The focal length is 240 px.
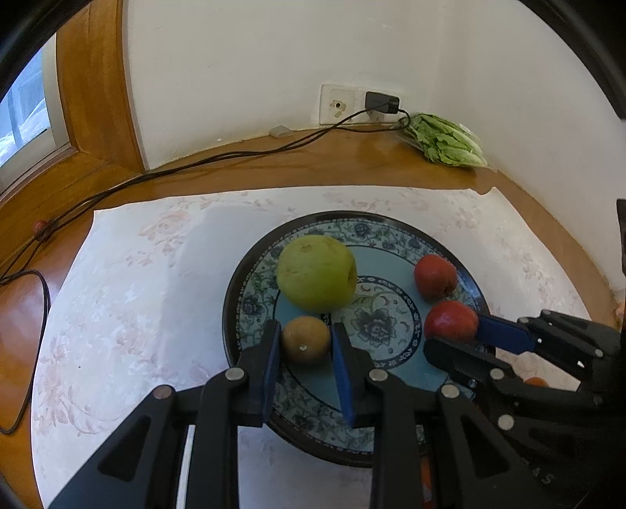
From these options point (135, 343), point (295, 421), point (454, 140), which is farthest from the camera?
point (454, 140)

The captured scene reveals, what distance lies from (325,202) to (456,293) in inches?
5.87

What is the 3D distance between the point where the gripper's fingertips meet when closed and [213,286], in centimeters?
7.0

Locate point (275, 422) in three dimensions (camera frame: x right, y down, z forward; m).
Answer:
(-0.012, 0.066, 0.088)

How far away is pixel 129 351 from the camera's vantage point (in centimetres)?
11.5

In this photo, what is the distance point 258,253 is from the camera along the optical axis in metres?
0.152

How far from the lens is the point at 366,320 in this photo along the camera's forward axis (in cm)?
14.1

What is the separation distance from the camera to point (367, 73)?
37.3 centimetres

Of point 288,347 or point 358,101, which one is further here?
point 358,101

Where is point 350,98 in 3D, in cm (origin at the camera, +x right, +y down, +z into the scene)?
(9.7, -35.6, 39.7)

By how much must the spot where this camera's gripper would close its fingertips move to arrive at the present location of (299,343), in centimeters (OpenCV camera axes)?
(-0.2, -0.1, -2.3)

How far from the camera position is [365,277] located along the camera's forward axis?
162 mm

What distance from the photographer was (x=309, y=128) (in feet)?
1.345

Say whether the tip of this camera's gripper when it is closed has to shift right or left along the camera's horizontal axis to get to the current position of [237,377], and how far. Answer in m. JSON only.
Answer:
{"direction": "left", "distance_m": 0.023}

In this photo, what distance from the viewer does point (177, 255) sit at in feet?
0.558

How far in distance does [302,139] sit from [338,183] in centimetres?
13.3

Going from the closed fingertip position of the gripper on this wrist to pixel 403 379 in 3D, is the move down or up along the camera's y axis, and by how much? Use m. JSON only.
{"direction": "down", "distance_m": 0.027}

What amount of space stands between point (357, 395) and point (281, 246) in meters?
0.114

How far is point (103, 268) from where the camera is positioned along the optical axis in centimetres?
15.5

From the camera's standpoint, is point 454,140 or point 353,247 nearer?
point 353,247

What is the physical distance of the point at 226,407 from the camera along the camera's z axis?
2.42 inches

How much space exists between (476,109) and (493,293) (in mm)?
601

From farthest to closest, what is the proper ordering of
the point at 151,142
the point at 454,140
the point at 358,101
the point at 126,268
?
the point at 358,101 > the point at 454,140 > the point at 151,142 > the point at 126,268

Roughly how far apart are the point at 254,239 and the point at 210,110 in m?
0.262

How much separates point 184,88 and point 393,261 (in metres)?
0.353

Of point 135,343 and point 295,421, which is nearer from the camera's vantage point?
point 295,421

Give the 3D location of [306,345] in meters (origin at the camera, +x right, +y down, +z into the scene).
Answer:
(0.001, 0.035, 0.107)
